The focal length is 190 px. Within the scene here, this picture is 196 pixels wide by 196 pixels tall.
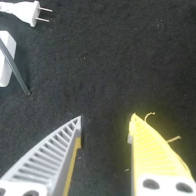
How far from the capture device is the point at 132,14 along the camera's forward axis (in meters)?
0.20

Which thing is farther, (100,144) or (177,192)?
(100,144)

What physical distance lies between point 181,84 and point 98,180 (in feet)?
0.37

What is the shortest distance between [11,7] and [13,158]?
0.14 meters

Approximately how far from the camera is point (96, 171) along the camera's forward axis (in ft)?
0.53

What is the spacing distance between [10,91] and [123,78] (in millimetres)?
104

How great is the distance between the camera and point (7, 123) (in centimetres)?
17.1

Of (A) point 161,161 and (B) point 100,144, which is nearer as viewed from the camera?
(A) point 161,161

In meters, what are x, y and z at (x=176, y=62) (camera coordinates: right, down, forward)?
(0.076, -0.034, 0.188)

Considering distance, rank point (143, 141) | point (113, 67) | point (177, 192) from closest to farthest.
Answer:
point (177, 192)
point (143, 141)
point (113, 67)

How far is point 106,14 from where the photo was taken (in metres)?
0.20

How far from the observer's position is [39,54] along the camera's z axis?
190mm

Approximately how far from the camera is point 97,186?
0.16 m

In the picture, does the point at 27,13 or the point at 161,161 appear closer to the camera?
the point at 161,161

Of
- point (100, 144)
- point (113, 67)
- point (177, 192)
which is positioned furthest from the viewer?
point (113, 67)

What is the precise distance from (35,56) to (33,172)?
133 mm

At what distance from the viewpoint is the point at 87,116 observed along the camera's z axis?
0.17m

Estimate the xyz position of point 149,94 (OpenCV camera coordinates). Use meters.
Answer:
(0.047, -0.003, 0.179)

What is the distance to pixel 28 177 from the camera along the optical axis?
7.9cm

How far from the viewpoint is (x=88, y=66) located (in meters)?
0.19

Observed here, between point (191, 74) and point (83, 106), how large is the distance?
0.11m

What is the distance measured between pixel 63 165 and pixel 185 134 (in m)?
0.12

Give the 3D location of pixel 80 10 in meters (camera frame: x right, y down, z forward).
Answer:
(-0.018, -0.093, 0.206)
